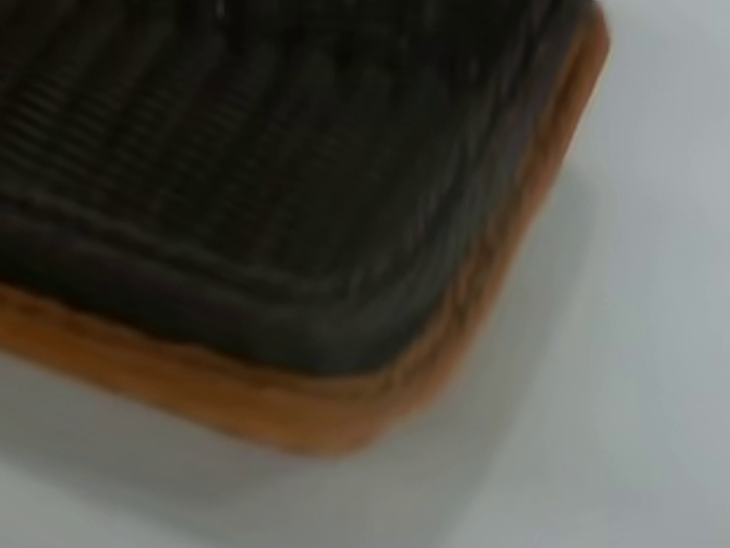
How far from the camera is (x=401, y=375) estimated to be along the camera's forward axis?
408mm

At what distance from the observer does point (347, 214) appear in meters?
0.51

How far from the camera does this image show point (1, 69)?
0.56 m

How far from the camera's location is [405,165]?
0.53 metres

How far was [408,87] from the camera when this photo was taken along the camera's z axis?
1.807 feet

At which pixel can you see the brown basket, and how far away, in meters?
[293, 394], 0.408 meters

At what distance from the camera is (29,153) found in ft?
1.76

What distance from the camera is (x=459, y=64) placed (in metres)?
0.54

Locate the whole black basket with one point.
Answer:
(104, 43)
